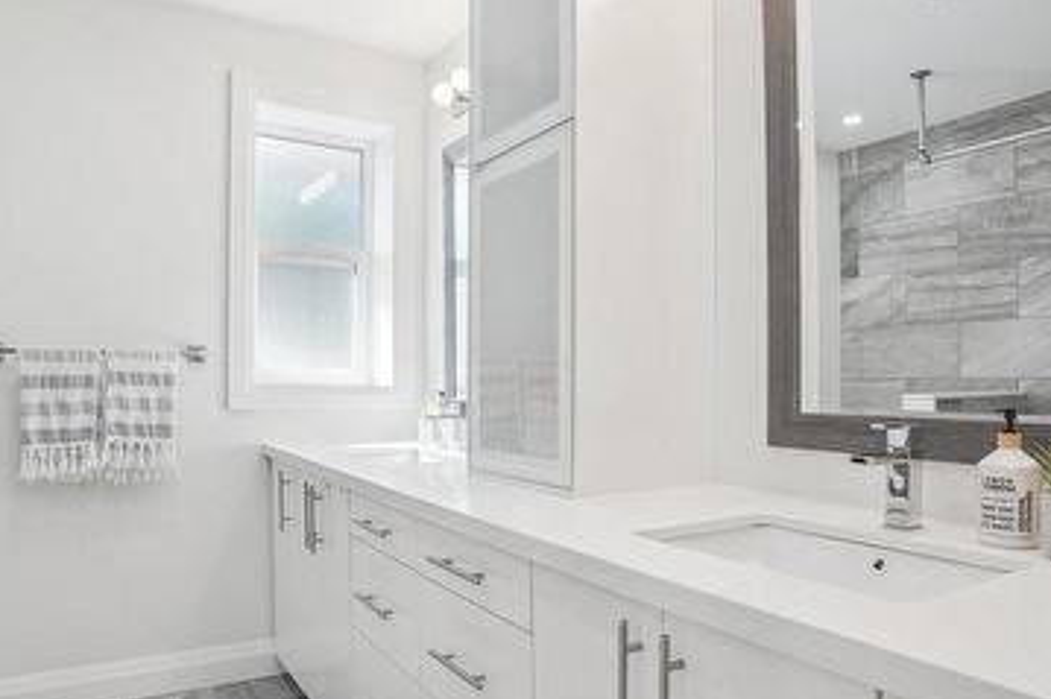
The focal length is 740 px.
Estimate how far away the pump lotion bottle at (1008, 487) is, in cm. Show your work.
Edges: (1008, 409), (1008, 547)
True size ≈ 20.4 cm
Apparent size = 547 - 409 = 138 px
Distance from the camera = focal length × true size / apparent size = 740 × 20.4 / 138 = 109.4 cm
